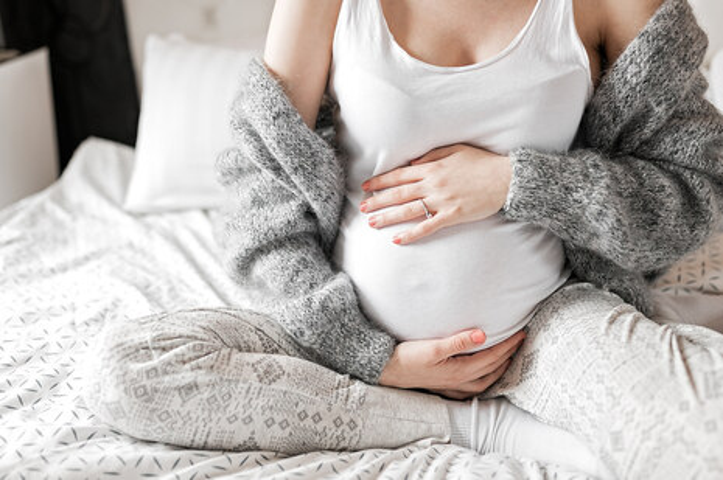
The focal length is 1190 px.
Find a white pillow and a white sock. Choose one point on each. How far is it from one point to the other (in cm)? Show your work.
White pillow: at (184, 123), depth ≈ 217.3 cm
White sock: at (518, 435), depth ≈ 143.5 cm
Offset in the image plane ≈ 68.1 cm
Depth offset = 217.3 − 143.5 = 73.8 cm
Distance = √(offset in the image plane² + depth offset²) = √(68.1² + 73.8²) = 100.4 cm
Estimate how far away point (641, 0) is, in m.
1.452
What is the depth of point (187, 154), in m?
2.160
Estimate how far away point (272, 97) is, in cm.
146.2
